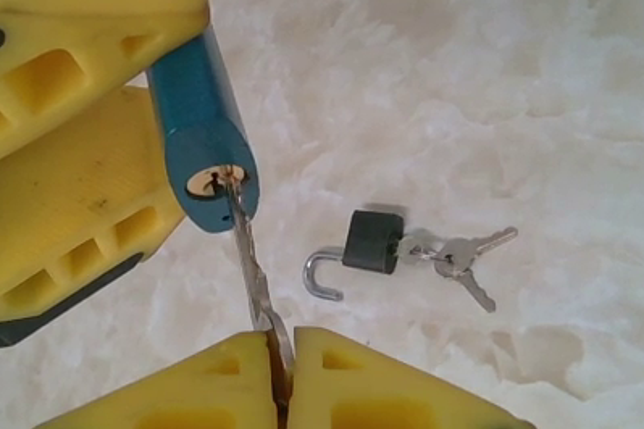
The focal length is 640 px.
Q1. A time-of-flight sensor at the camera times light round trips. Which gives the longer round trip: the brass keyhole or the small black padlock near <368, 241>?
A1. The small black padlock

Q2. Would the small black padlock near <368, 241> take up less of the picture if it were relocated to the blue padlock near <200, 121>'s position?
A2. No

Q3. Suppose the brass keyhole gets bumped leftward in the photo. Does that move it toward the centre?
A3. No

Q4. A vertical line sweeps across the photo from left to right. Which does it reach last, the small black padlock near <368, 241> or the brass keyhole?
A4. The small black padlock

